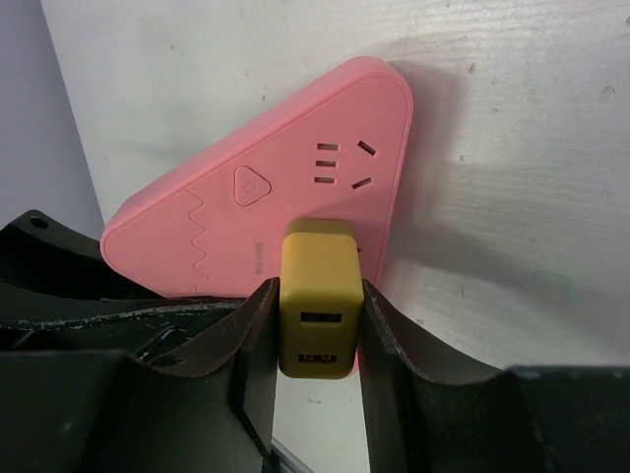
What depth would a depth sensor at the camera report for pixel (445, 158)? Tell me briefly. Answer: Approximately 15.1 cm.
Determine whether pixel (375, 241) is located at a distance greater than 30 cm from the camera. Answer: nope
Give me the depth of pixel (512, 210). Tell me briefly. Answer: 13.9 cm from the camera.
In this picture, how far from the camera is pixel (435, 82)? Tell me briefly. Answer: Looks like 14.4 cm.
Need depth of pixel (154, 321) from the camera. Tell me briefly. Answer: It's 15.9 cm away.
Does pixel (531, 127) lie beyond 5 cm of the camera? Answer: yep
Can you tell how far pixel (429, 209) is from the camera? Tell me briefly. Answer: The depth is 16.3 cm.
